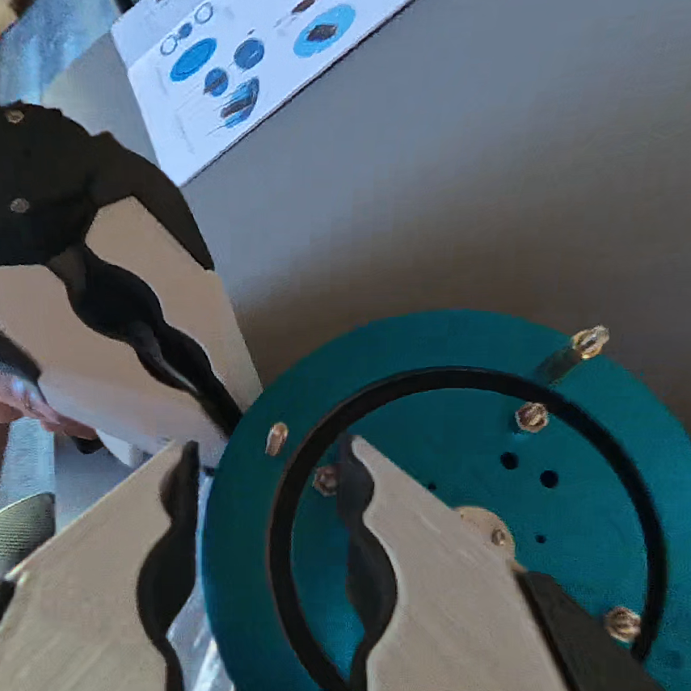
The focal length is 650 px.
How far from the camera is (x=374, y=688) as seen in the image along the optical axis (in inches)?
2.71

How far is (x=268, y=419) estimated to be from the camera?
0.16m

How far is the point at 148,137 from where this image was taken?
1.555 ft

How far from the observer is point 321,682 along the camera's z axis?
12.5 centimetres

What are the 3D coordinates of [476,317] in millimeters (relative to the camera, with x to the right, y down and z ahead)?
(31, -4, 170)

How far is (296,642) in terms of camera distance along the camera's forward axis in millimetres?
130

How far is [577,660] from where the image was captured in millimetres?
76

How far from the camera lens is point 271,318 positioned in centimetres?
30.1

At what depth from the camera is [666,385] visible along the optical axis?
0.655 ft

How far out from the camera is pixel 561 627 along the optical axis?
0.265ft
